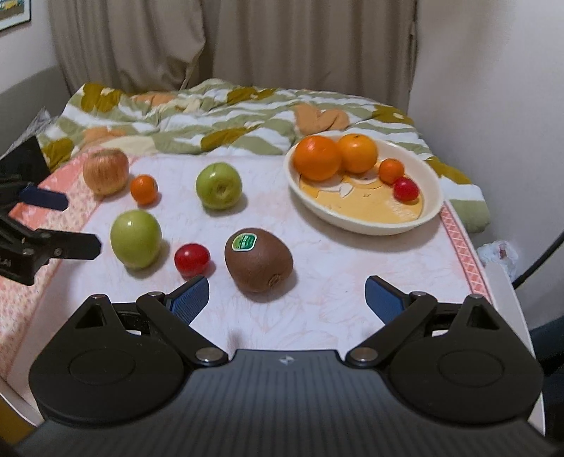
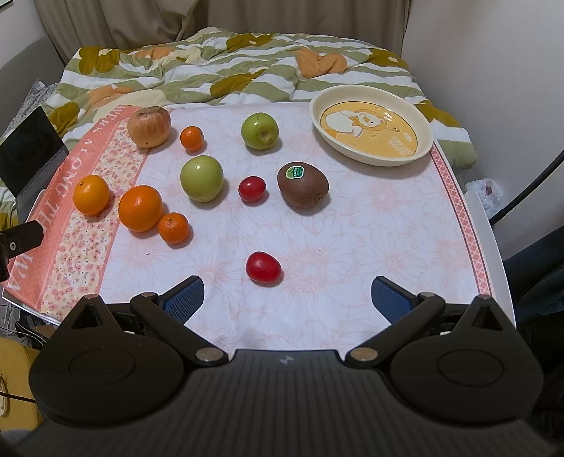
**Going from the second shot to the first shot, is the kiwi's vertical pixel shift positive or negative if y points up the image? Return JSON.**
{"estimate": "negative"}

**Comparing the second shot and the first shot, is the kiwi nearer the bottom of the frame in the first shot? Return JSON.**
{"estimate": "yes"}

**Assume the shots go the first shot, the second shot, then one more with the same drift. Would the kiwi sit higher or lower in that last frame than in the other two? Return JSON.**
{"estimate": "higher"}

